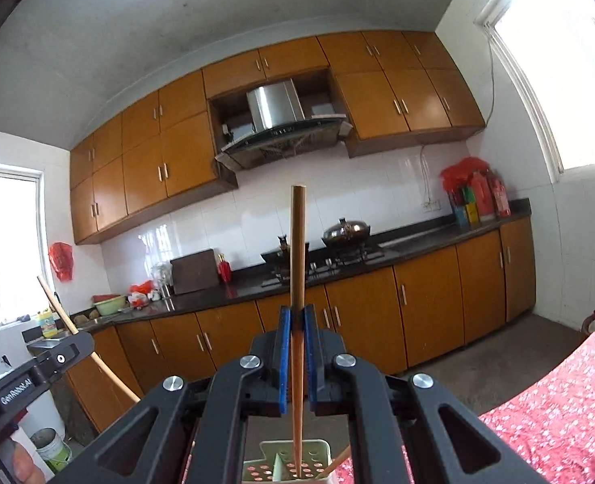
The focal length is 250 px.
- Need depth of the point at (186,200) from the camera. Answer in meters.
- 1.71 m.
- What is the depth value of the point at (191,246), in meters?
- 1.88 m.
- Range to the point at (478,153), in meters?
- 1.58 m.
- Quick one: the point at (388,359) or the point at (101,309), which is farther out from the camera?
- The point at (101,309).
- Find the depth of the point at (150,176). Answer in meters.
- 1.51 m.
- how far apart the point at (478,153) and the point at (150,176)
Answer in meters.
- 2.56 m.
